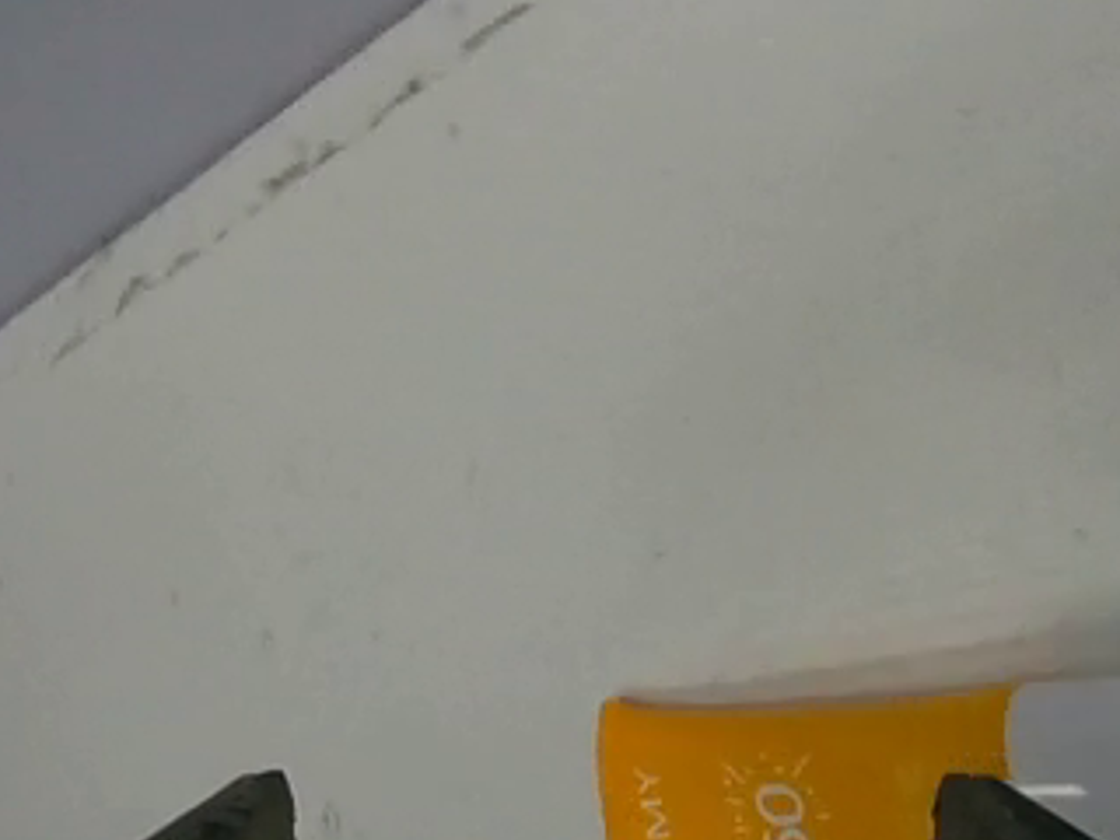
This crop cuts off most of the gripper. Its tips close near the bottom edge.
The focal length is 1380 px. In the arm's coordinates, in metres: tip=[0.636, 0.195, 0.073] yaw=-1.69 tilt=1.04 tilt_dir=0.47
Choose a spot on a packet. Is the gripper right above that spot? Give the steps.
Packet: at (799, 817)
Where the gripper would land: (916, 745)
Offset right in the image ≈ -0.021 m
Offset up in the image ≈ -0.013 m
Image right, in the arm's axes = (cos(yaw), sin(yaw)) = (cos(-1.69), sin(-1.69)) = (-0.119, -0.993)
Image up, in the arm's axes = (-sin(yaw), cos(yaw)) = (0.993, -0.119)
Move = offset right * image right + offset up * image up = -0.021 * (-0.119, -0.993) + (-0.013) * (0.993, -0.119) = (-0.010, 0.022) m
New position = tip + move = (0.636, 0.195) + (-0.010, 0.022) = (0.626, 0.217) m
Length of the move = sqrt((-0.010)^2 + 0.022^2) = 0.024 m
Lined up (within 0.02 m)? 0.024 >= 0.02, so no
